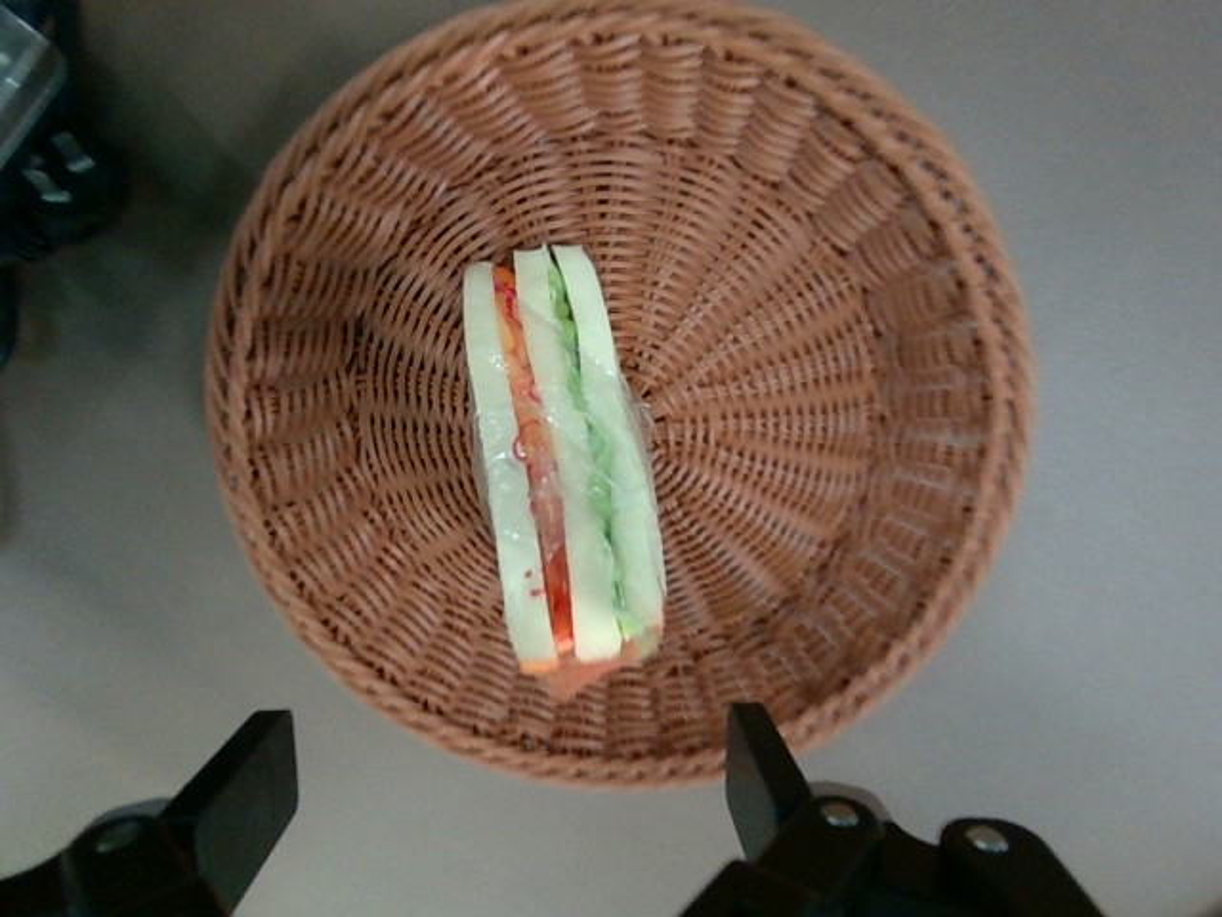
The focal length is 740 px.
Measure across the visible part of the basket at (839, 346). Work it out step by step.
Actual span ≈ 28.9 cm
Edge pixels: (207, 392), (1030, 392)
Span in pixels = 1030 - 207 = 823 px
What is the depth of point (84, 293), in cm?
30.7
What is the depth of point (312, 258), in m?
0.263
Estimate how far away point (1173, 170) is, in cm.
27.7
